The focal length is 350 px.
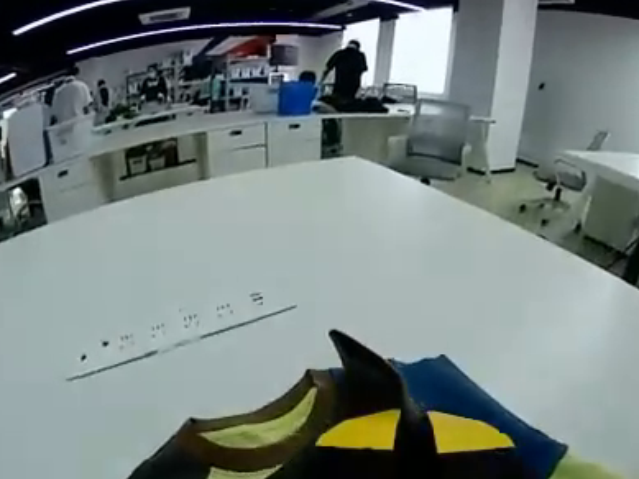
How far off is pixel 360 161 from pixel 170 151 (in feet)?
13.735

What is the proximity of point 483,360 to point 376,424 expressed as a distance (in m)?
0.246

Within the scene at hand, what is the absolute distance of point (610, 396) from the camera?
21.5 cm

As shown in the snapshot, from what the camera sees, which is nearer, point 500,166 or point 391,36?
point 500,166

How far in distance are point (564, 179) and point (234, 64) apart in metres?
5.323

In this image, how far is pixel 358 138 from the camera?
11.140 ft

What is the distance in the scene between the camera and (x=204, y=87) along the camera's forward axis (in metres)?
5.332

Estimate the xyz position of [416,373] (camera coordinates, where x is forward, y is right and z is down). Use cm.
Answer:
(28.3, 8.2, 11.9)

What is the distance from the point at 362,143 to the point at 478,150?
127.7 centimetres

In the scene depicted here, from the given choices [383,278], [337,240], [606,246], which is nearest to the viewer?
[383,278]

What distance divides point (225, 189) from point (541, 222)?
2.664 meters

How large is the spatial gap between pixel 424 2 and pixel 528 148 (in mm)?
3206

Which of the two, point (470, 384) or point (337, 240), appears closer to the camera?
point (470, 384)

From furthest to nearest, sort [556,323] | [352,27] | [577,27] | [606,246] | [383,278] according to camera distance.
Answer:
[352,27]
[577,27]
[606,246]
[383,278]
[556,323]

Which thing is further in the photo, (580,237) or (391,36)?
(391,36)

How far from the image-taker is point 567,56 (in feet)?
11.216

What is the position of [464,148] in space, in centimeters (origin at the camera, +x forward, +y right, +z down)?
(241.1, 106.3, -71.5)

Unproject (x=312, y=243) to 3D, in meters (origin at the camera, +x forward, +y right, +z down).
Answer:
(0.529, -0.010, 0.006)

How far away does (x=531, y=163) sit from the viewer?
171.43 inches

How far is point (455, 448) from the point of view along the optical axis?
0.076 metres

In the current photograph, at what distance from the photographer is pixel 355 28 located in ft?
20.999

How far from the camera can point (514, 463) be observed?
0.063m

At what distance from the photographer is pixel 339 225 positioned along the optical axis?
59.1 centimetres
